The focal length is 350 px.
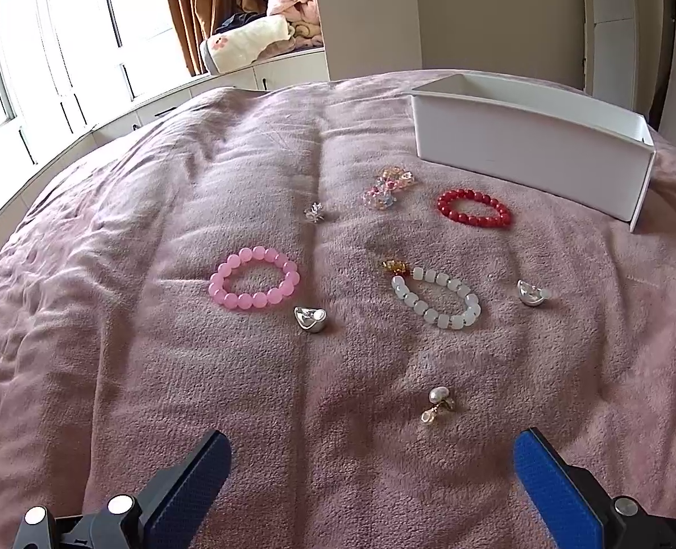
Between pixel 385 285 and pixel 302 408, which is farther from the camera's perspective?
pixel 385 285

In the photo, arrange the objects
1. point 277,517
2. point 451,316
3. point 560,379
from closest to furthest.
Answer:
point 277,517 → point 560,379 → point 451,316

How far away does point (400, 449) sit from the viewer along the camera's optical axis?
0.588 ft

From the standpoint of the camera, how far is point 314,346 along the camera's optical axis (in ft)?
0.785

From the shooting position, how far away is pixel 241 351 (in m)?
0.230

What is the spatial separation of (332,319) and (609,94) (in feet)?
6.232

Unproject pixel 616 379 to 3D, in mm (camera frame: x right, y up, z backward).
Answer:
(206, -69, -189)

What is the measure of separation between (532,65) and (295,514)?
5.837 ft

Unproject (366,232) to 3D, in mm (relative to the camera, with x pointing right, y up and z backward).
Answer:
(25, 39, -316)

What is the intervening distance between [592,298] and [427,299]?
14.5cm

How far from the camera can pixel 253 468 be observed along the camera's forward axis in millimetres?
172

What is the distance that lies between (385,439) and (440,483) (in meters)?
0.042

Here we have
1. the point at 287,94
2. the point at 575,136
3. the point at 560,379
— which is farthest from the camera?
the point at 287,94

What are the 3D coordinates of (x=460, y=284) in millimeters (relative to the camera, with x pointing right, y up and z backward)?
(96, -6, -265)

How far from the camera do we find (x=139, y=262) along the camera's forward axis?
333mm

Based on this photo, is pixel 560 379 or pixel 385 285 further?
pixel 385 285

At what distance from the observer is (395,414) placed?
19.7 centimetres

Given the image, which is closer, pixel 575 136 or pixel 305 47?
pixel 575 136

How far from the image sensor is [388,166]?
411 mm

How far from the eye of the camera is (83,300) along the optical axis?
0.918 ft

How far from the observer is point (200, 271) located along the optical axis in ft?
0.980

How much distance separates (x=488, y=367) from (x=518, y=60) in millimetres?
1610

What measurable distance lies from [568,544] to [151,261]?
1.282ft
